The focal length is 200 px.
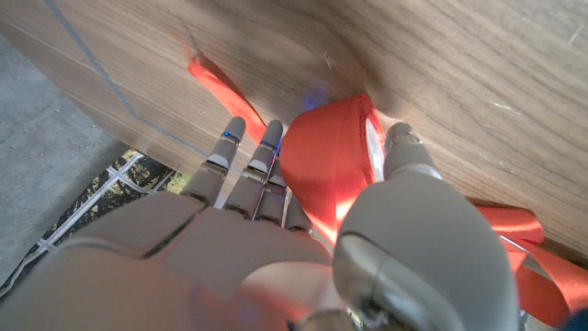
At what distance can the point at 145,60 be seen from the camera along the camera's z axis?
22.6cm

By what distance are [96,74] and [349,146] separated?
403 millimetres

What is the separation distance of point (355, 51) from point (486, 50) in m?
0.065

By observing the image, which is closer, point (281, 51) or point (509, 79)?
point (509, 79)

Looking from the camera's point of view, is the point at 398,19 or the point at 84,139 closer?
the point at 398,19

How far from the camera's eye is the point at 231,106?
0.222 meters

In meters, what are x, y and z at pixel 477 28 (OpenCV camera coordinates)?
(0.085, -0.063, 0.097)

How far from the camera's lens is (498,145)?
138 mm

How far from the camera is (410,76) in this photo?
12.6 cm

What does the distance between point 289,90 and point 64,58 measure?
37.8 cm

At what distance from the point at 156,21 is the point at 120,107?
11.15 inches

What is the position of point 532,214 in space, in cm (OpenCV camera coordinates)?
(19.4, 3.2, 16.9)

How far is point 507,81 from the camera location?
10.8cm

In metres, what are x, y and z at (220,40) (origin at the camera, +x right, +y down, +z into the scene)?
(-0.061, -0.097, 0.164)

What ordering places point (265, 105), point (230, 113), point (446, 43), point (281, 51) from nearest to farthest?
point (446, 43) < point (281, 51) < point (265, 105) < point (230, 113)

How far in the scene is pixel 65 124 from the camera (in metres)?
0.484

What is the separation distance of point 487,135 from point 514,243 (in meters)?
0.108

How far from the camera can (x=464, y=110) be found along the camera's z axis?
12.9 centimetres

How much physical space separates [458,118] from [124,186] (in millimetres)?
732

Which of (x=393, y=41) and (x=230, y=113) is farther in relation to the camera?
(x=230, y=113)

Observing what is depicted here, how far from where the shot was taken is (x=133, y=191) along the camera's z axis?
567 mm

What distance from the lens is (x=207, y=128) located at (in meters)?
0.295

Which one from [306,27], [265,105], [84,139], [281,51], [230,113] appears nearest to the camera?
[306,27]
